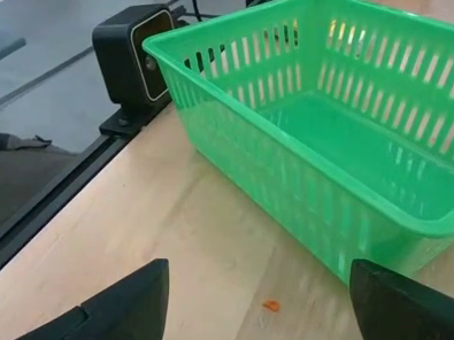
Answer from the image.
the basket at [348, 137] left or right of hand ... right
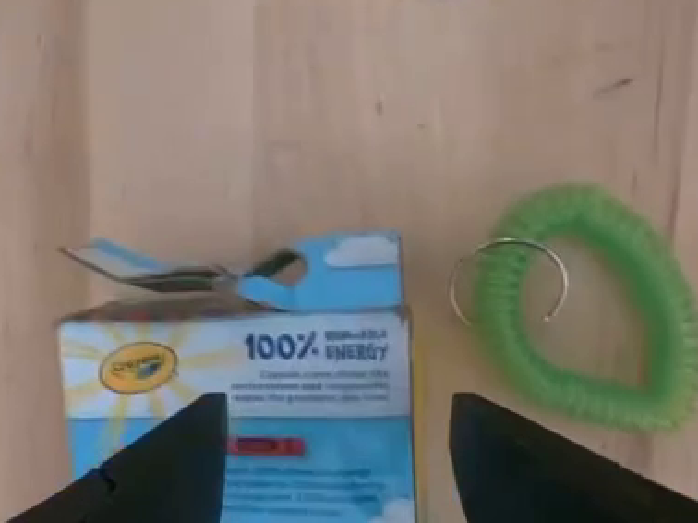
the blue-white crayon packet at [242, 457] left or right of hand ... left
